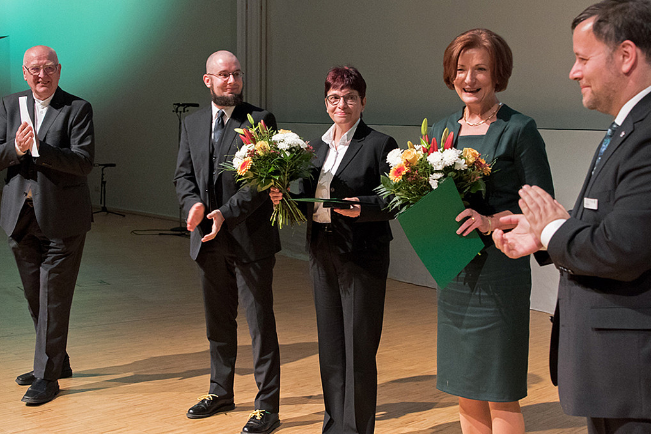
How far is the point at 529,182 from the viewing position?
2627 mm

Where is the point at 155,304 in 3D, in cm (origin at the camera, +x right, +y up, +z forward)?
(-159, -82, 647)

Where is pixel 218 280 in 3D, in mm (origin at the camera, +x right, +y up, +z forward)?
(-589, -352, 3795)

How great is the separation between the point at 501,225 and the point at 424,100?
5.70 metres

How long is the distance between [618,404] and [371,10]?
7.54 m

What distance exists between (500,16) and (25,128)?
16.6 ft

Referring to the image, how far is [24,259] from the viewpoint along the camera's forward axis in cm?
415

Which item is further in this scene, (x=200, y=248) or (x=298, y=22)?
(x=298, y=22)

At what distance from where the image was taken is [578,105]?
6.56 metres

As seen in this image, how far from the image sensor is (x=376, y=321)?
321cm

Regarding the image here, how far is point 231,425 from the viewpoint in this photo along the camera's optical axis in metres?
3.69

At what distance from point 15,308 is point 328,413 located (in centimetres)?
396

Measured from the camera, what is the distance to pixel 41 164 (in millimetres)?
3844

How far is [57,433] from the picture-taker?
3.54 meters

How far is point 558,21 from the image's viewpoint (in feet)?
21.6

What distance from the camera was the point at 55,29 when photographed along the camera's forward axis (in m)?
14.6

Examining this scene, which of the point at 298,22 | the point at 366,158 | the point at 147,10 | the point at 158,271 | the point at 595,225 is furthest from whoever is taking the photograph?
the point at 147,10

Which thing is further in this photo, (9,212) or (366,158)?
(9,212)

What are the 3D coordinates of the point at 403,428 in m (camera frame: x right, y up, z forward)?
(0.42, -1.14, 3.71)

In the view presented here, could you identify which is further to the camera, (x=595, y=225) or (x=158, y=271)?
(x=158, y=271)

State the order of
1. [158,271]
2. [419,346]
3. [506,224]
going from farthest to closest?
1. [158,271]
2. [419,346]
3. [506,224]

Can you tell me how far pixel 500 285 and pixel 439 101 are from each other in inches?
215

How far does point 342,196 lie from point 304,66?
698cm
